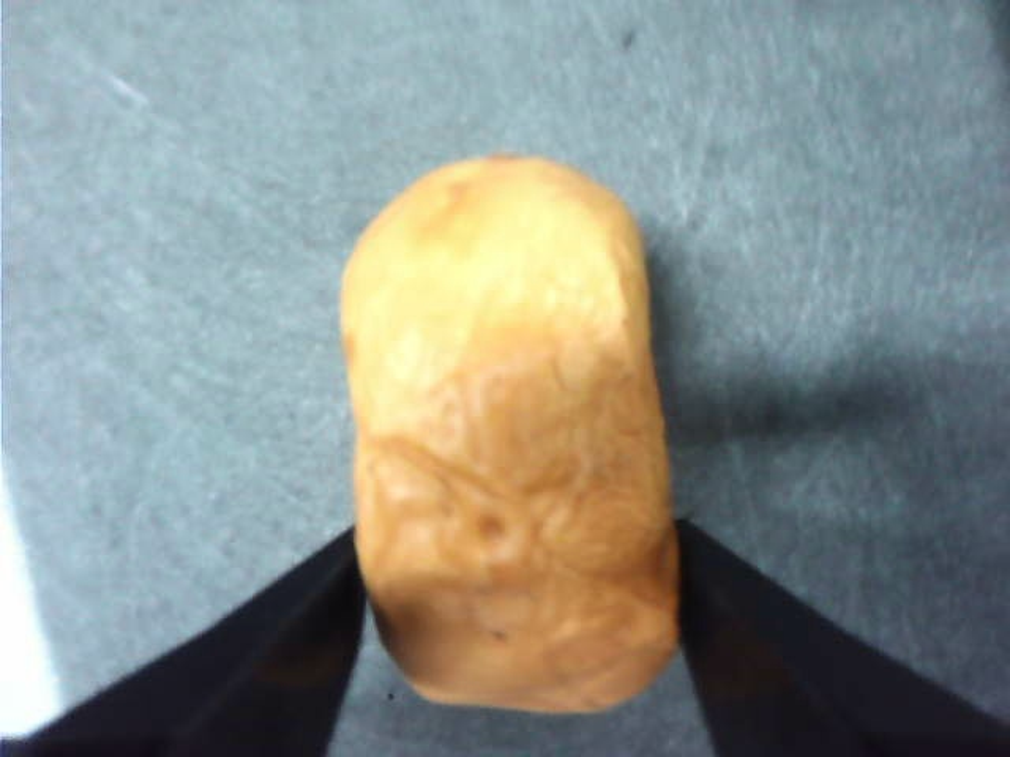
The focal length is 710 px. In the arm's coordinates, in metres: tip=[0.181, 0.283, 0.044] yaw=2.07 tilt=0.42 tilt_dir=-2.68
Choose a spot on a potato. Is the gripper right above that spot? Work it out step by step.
Potato: pixel (505, 428)
Where the gripper would land: (523, 546)
Error right in the picture ≈ -0.003 m
Error up in the picture ≈ 0.021 m
Picture right, in the arm's axes = (cos(yaw), sin(yaw)) = (cos(2.07), sin(2.07)) = (-0.479, 0.878)
Picture up, in the arm's axes = (-sin(yaw), cos(yaw)) = (-0.878, -0.479)
Move = error right × picture right + error up × picture up = -0.003 × (-0.479, 0.878) + 0.021 × (-0.878, -0.479) = (-0.017, -0.013) m
Target = tip + move = (0.181, 0.283) + (-0.017, -0.013) = (0.164, 0.270) m
Length of the move = √((-0.017)² + (-0.013)²) = 0.021 m
Lined up (within 0.02 m)? 0.021 ≥ 0.02, so no
